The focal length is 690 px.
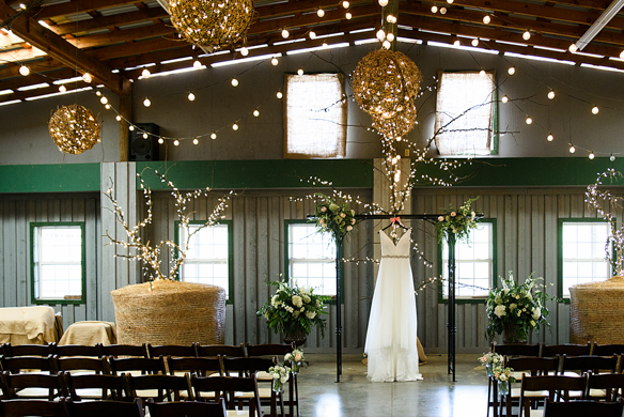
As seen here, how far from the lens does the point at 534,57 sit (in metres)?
12.4

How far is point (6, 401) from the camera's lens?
4380 mm

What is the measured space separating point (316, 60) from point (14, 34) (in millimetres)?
5071

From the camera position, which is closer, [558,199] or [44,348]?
[44,348]

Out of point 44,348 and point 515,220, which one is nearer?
point 44,348

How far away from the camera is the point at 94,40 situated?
11.5 metres

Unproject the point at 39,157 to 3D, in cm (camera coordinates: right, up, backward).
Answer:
(-503, 92, -1353)

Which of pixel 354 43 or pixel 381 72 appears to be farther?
pixel 354 43

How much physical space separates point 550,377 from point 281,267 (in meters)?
8.10

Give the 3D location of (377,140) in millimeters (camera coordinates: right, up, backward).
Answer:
(1227, 1246, -12699)

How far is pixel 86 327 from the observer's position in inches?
439

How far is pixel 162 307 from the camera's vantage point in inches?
384

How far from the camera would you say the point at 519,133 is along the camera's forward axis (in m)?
12.3

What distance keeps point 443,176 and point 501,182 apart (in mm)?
1012

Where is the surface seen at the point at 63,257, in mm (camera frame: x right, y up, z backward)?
(-4586, -930, -13348)

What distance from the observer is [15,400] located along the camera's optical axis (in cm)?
441

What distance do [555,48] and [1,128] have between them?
10188mm

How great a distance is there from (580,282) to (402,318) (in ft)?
14.6

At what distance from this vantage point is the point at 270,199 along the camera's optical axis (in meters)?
12.8

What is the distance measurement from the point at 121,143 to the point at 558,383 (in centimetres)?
1021

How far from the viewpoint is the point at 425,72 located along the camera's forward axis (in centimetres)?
1273
